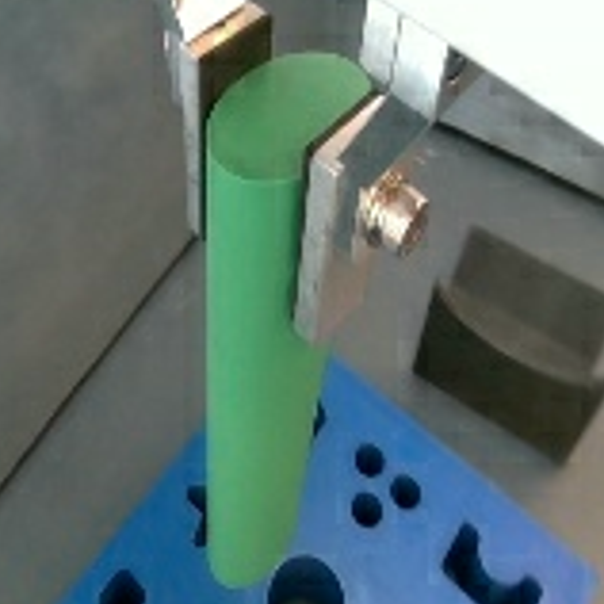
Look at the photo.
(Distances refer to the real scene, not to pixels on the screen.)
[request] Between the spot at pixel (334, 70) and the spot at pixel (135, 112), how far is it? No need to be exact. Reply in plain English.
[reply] Straight-line distance, the spot at pixel (135, 112) to the spot at pixel (334, 70): 40 cm.
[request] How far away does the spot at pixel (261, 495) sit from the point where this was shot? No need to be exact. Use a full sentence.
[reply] The distance from the camera to the spot at pixel (261, 495) is 19 cm.
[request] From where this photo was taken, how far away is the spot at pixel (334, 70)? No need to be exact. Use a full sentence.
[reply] The scene depth at the spot at pixel (334, 70) is 15 cm.
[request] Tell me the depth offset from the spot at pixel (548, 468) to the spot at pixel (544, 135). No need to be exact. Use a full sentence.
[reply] The depth gap between the spot at pixel (548, 468) and the farther spot at pixel (544, 135) is 15 cm.
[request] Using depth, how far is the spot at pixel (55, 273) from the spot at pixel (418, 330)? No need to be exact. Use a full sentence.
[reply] The spot at pixel (418, 330) lies at a distance from the spot at pixel (55, 273) of about 29 cm.
